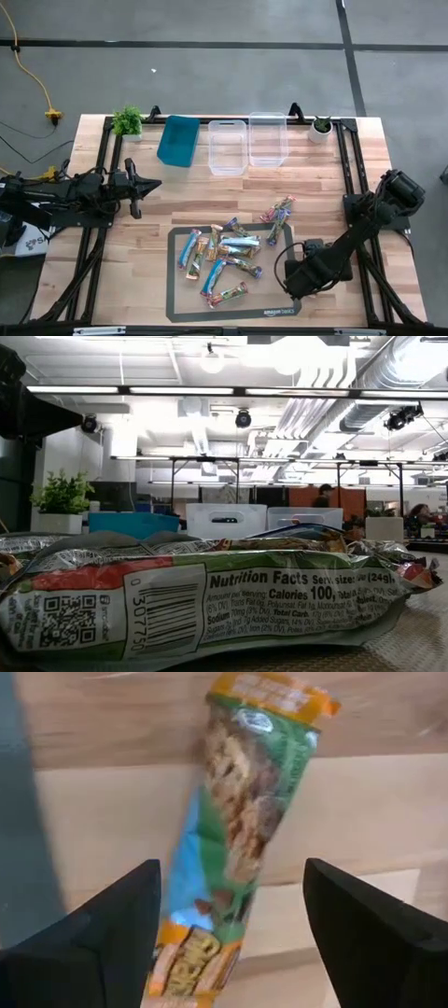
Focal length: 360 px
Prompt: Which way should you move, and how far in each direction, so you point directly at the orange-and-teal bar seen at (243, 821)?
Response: 4 mm right and 14 mm up

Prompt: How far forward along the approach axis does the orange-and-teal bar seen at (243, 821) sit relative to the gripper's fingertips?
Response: 7 mm

